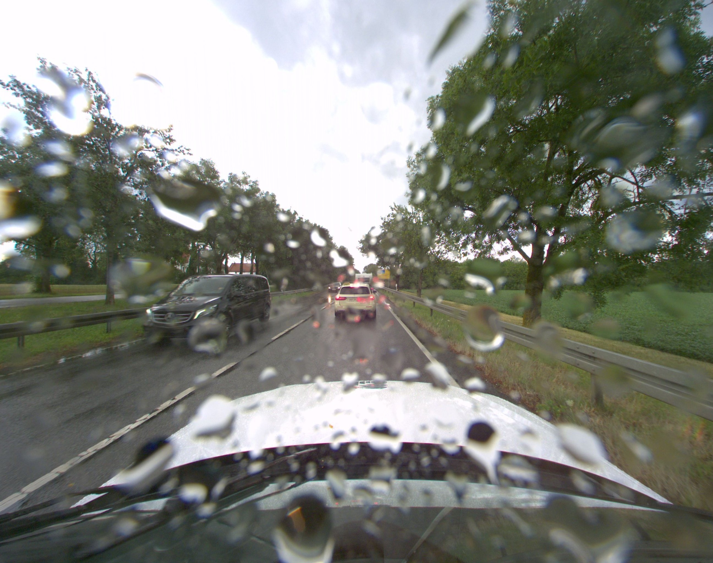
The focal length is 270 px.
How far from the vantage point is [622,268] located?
16.4ft

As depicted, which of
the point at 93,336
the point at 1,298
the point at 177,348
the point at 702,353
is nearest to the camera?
the point at 177,348

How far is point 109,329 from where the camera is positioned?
8007mm

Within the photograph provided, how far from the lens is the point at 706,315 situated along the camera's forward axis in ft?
64.0

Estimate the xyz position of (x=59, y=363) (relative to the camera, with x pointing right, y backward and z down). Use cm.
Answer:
(-628, -553, 172)

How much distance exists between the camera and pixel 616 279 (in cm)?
506

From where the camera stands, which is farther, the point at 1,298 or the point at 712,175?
the point at 1,298

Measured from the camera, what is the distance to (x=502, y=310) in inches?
908

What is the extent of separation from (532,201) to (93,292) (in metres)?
41.1

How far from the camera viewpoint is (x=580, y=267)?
5401 millimetres

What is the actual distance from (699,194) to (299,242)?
33.4 m

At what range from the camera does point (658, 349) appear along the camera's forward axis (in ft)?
35.3

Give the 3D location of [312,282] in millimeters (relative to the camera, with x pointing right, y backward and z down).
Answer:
(-9118, -49080, 472)

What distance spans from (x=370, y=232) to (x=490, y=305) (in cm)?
2283

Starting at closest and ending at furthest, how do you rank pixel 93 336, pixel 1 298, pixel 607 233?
pixel 607 233 < pixel 93 336 < pixel 1 298

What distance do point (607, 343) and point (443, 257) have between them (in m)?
17.2

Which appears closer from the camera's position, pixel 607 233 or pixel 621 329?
pixel 607 233

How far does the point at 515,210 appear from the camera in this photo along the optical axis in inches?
326

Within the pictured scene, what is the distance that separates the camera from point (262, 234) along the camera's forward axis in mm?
30758

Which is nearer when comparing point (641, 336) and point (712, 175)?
point (712, 175)

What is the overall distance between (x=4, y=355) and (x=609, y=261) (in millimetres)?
12406

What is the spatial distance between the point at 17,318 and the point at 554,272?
63.1ft

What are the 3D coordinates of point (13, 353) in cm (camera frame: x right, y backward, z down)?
(-722, -553, 150)
